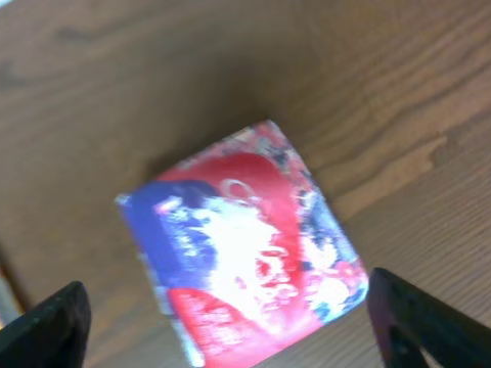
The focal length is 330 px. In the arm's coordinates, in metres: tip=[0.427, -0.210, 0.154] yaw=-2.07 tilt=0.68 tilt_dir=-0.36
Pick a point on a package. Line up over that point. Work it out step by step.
Package: at (257, 272)
Going straight down, the gripper lands at: (237, 285)
Error right in the image ~ 0.010 m
Error up in the image ~ 0.008 m
Image right, in the arm's axes = (cos(yaw), sin(yaw)) = (cos(-2.07), sin(-2.07)) = (-0.479, -0.878)
Image up, in the arm's axes = (-sin(yaw), cos(yaw)) = (0.878, -0.479)
Move = error right * image right + error up * image up = 0.010 * (-0.479, -0.878) + 0.008 * (0.878, -0.479) = (0.002, -0.013) m
Goal = tip + move = (0.427, -0.210) + (0.002, -0.013) = (0.429, -0.223) m
Length of the move = sqrt(0.002**2 + (-0.013)**2) = 0.013 m
Lined up before the move (within 0.02 m)? 0.013 < 0.02, so yes
